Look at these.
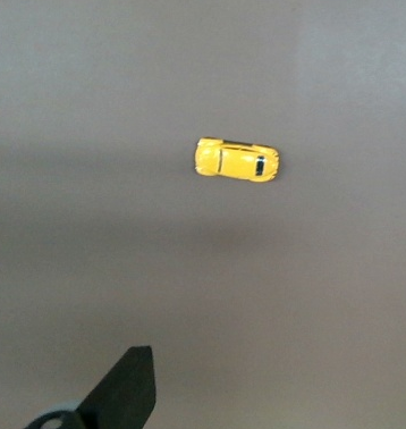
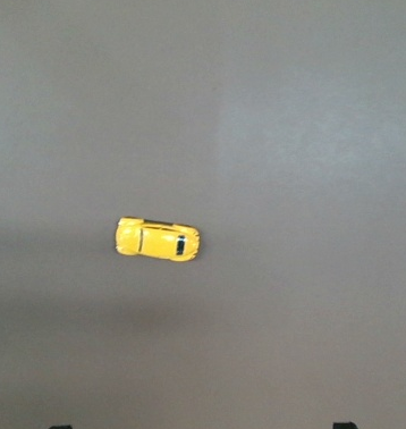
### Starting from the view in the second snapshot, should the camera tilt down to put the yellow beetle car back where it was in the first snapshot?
Yes

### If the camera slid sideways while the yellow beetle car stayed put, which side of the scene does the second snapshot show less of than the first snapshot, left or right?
Left

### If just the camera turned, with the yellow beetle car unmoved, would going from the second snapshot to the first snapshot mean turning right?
No

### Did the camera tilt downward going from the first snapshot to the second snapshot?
No

